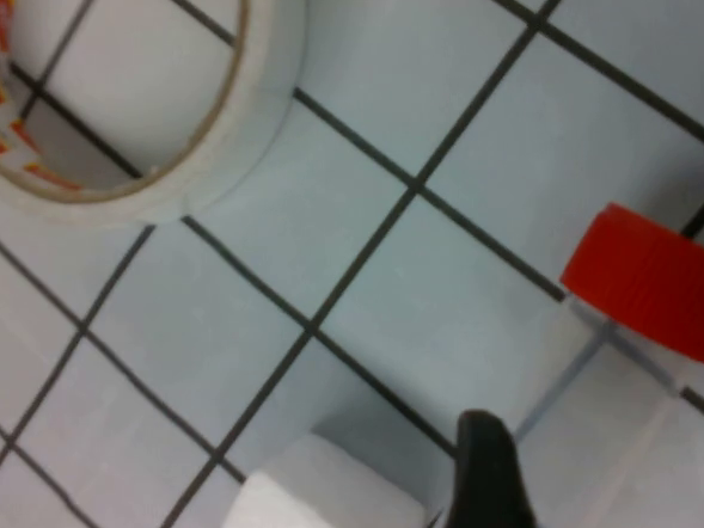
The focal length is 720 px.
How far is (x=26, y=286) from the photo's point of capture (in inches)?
8.12

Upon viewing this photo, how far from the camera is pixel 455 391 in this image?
0.560 feet

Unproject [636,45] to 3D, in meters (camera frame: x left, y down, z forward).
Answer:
(-0.059, -0.046, 0.153)

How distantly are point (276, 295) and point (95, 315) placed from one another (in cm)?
5.6

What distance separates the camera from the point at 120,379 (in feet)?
0.659

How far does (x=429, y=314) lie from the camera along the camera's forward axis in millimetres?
172

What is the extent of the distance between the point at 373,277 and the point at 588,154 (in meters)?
0.057

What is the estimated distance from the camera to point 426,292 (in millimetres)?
173

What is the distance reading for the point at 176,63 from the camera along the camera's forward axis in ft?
0.615

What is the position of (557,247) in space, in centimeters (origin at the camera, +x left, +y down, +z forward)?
(-4.6, -0.4, 16.2)

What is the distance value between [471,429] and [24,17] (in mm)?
171

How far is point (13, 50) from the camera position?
0.202 metres

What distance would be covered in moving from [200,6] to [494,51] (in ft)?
0.250

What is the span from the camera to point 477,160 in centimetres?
16.4

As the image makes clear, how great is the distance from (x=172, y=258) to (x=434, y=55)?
0.086 m

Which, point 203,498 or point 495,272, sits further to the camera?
point 203,498

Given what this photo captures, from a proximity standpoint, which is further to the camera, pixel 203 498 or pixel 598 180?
pixel 203 498

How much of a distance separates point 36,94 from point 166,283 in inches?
2.58

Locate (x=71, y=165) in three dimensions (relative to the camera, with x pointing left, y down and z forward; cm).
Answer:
(7.8, -2.7, 20.0)

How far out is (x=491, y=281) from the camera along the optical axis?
167 millimetres

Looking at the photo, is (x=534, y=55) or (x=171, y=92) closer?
(x=534, y=55)
